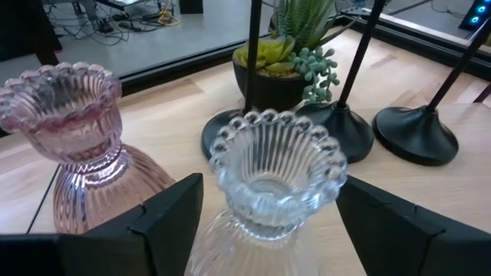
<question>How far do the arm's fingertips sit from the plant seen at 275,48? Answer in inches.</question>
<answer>About 7.5 in</answer>
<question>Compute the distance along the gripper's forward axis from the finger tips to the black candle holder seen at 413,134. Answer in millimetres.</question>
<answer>About 98 mm</answer>
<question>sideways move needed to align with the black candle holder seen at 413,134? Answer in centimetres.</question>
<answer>12.7 cm to the right</answer>
